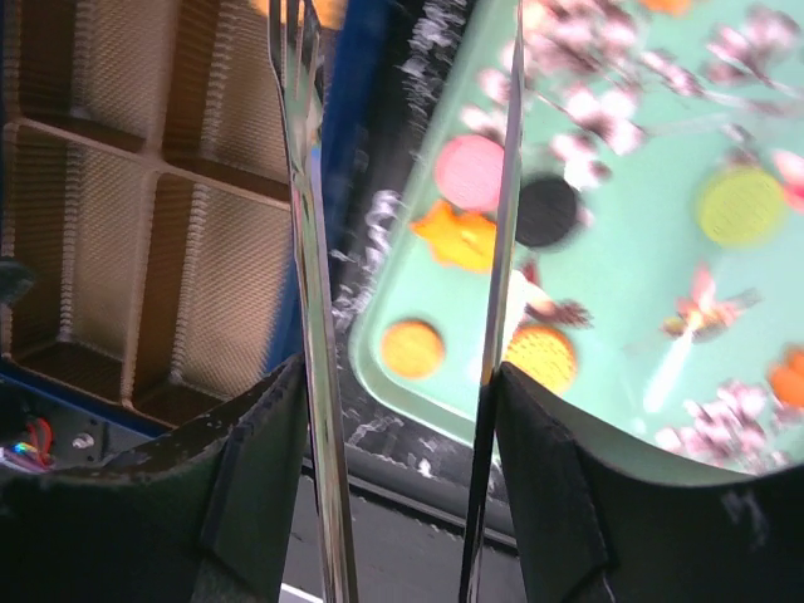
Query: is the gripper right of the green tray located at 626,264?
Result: No.
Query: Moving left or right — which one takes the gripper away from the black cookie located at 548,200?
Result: Left.
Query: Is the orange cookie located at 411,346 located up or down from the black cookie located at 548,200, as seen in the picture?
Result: Down.
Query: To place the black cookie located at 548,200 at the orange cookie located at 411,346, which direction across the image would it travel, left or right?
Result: Left.
